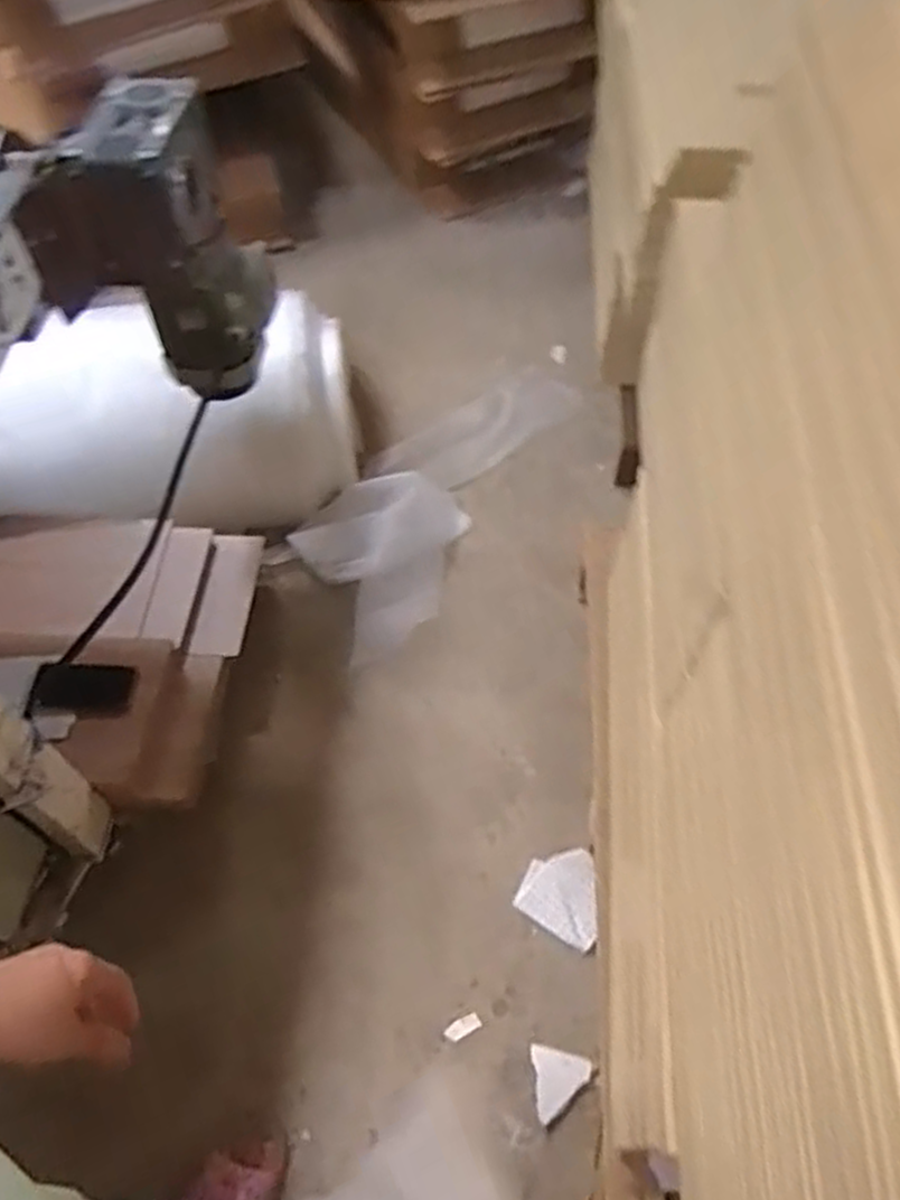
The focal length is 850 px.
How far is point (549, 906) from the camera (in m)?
1.30
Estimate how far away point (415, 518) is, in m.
1.59
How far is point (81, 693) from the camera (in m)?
1.31
